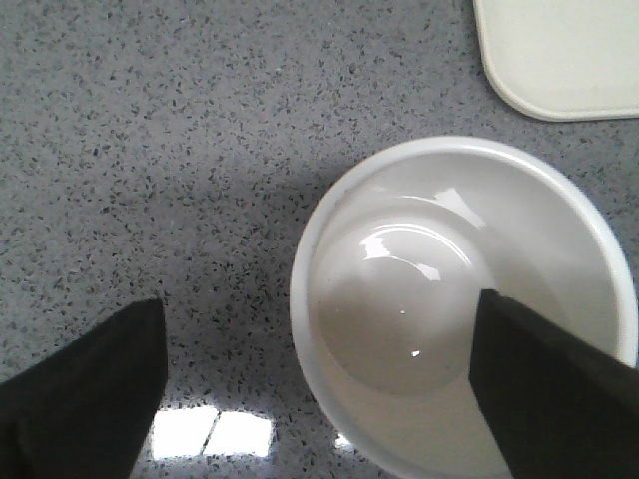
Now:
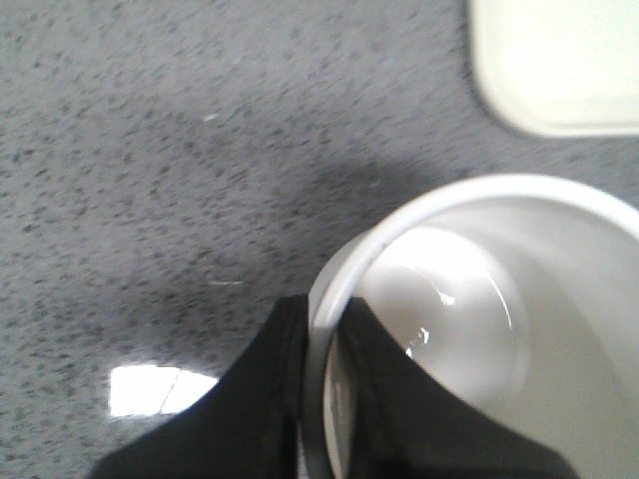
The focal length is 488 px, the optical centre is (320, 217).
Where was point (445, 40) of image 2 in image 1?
[457, 44]
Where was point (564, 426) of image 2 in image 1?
hidden
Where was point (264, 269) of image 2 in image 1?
hidden
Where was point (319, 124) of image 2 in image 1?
[350, 117]
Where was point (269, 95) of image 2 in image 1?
[306, 96]
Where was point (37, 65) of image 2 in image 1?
[110, 79]
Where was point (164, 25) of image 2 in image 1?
[215, 44]
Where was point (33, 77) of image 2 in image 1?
[107, 89]
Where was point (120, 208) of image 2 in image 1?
[180, 194]
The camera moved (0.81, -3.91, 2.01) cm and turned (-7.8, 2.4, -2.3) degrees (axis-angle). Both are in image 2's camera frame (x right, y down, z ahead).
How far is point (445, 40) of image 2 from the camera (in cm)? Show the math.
In image 1: (457, 44)
Lens distortion: small
Corrected for the turn = (457, 44) rotated by (7.8, -2.4, 2.3) degrees = (451, -27)
Shift in y = -27 − 40 = -67 px
Pixels from centre = -27 − 217 = -244 px
Depth = (focal length × move down − pixels from centre × move ahead) / shift = (488 × (-3.91) − (-244) × 2.01) / (-67) = (-1908.08 − (-490.44)) / (-67) = -1417.64 / (-67) = 21.2 cm
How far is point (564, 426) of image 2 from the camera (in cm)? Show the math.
In image 1: hidden, so can't triangulate
Depth ≈ 15.0 cm
